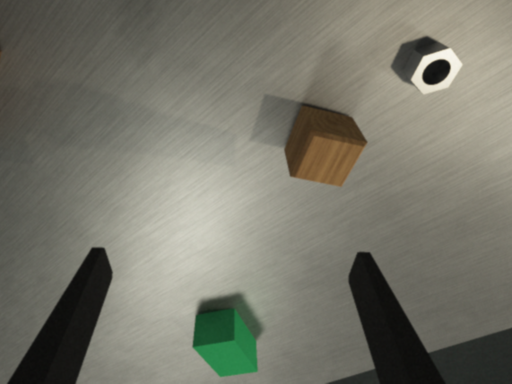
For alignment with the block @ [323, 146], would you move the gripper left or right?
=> right
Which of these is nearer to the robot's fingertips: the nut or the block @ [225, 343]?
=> nut
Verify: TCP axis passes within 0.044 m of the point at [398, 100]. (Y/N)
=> N.
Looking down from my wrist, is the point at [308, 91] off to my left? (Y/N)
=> N.
